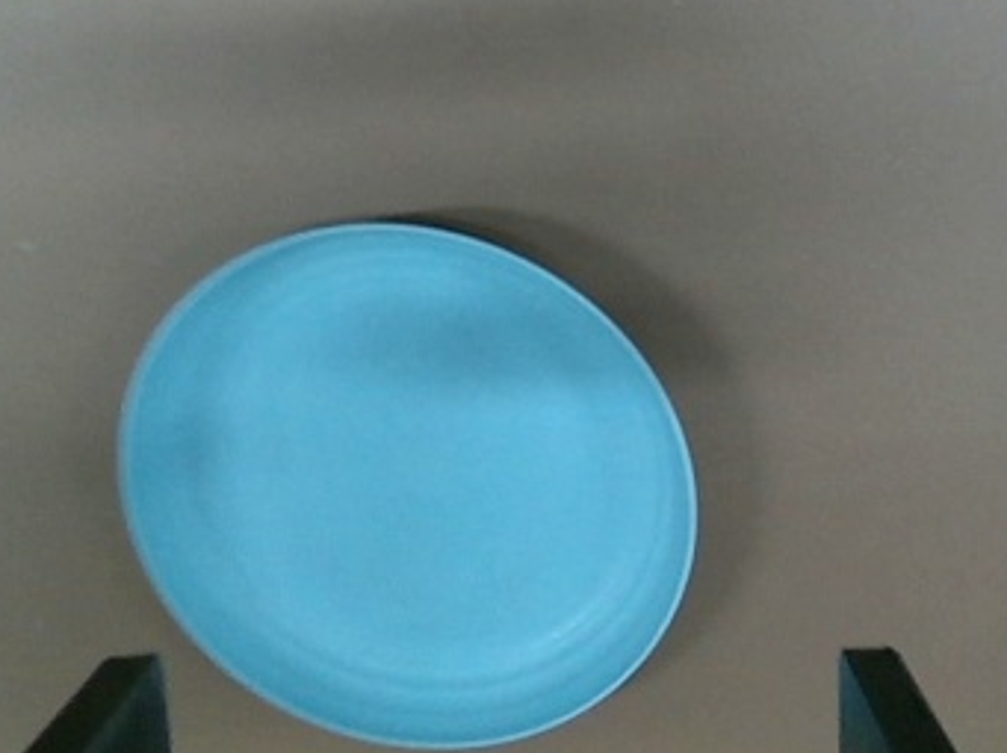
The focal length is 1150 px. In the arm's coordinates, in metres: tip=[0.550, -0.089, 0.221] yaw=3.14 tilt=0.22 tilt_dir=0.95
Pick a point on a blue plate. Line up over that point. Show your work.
Blue plate: pixel (414, 497)
Spot straight below the gripper: (630, 236)
Gap right in the image ≈ -0.078 m
Gap up in the image ≈ -0.101 m
Image right, in the arm's axes = (cos(yaw), sin(yaw)) = (cos(3.14), sin(3.14)) = (-1.000, 0.002)
Image up, in the arm's axes = (-sin(yaw), cos(yaw)) = (-0.002, -1.000)
Move = gap right × image right + gap up × image up = -0.078 × (-1.000, 0.002) + (-0.101) × (-0.002, -1.000) = (0.078, 0.101) m
Target = tip + move = (0.550, -0.089) + (0.078, 0.101) = (0.628, 0.012) m
Length of the move = √(0.078² + 0.101²) = 0.128 m
Lined up before moving (within 0.02 m)? 0.128 ≥ 0.02, so no
